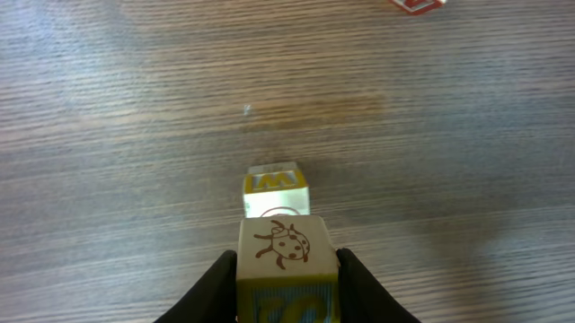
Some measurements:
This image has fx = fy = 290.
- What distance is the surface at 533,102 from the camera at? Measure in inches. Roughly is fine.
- 8 in
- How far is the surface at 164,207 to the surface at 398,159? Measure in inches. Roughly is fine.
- 6 in
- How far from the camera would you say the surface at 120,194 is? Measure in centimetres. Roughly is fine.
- 19 cm
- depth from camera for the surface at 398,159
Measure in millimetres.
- 199 mm
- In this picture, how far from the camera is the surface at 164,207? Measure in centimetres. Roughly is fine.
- 19 cm
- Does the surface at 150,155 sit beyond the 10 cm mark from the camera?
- Yes
